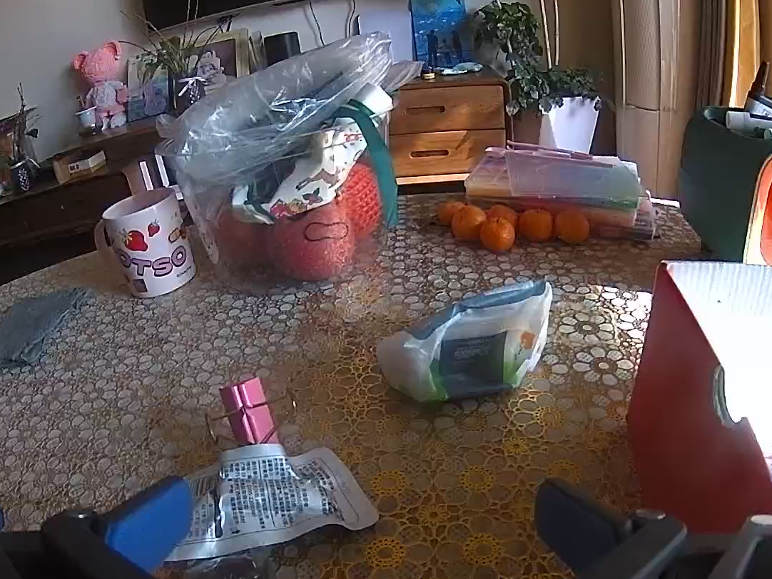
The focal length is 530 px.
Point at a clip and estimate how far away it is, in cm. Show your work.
Position in the image: (249, 409)
Endpoints: (240, 382), (243, 445)
Size in pixels = sqrt((243 - 240)**2 + (445 - 382)**2) = 63 px
Physical size ~ 3.5 cm
Distance = focal length * physical size / size in pixels = 530 * 3.5 / 63 = 29.4 cm
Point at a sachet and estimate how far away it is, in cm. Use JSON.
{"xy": [270, 498], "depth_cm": 26.4}
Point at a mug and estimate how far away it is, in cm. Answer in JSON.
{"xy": [153, 249], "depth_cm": 49.0}
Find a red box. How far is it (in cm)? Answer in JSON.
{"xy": [691, 420], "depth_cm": 19.3}
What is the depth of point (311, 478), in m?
0.280
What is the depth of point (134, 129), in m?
1.729
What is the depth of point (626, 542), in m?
0.079
